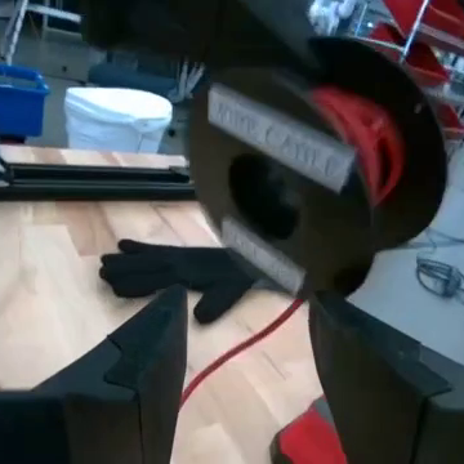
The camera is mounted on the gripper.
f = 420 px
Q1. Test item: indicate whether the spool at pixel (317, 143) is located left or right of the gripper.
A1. Right.

